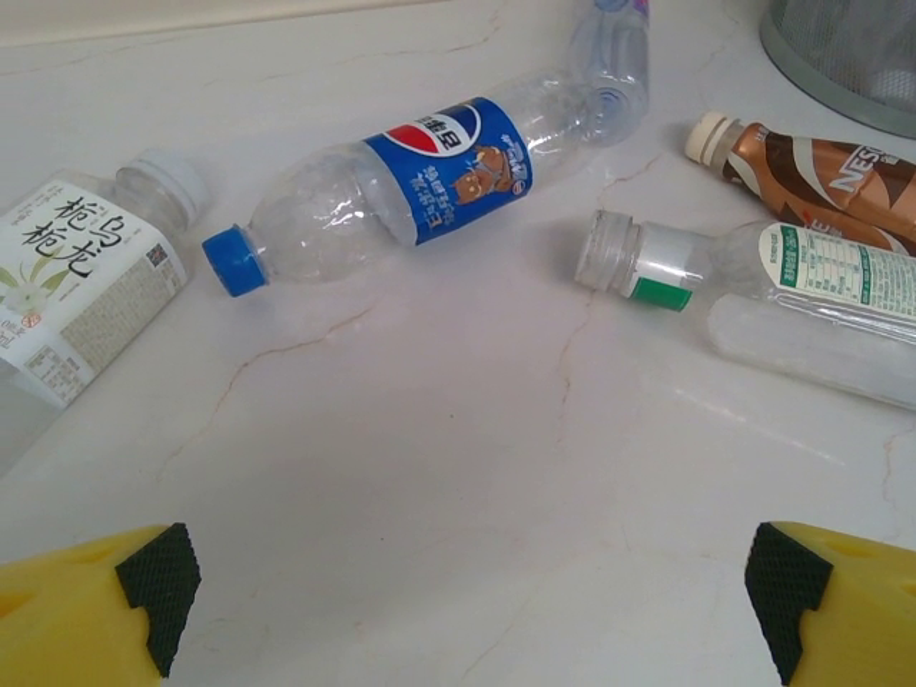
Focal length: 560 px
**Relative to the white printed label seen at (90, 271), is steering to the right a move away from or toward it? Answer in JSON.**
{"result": "away from"}

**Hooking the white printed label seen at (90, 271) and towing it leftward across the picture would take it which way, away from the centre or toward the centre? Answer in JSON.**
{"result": "away from the centre"}

